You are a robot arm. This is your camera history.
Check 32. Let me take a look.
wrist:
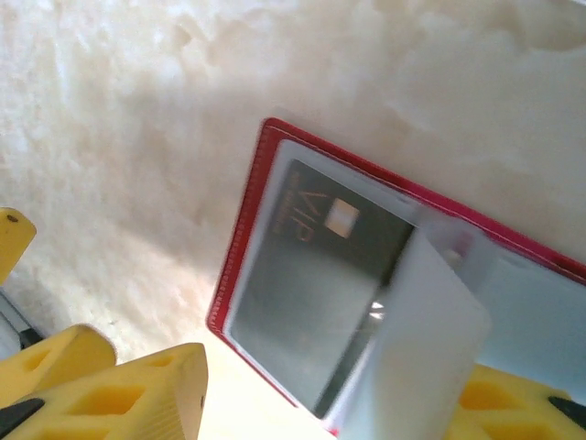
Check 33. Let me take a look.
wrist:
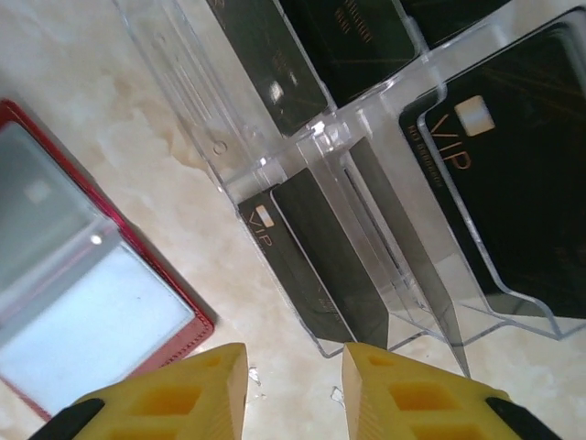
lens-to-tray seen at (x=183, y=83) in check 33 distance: 19 cm
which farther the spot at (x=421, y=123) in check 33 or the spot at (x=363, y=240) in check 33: The spot at (x=363, y=240) in check 33
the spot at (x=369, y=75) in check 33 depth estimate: 12 cm
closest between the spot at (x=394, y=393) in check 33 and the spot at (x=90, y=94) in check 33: The spot at (x=394, y=393) in check 33
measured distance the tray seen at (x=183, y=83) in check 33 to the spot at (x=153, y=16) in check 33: 4 cm
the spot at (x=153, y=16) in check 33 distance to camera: 18 cm
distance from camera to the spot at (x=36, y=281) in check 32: 32 cm
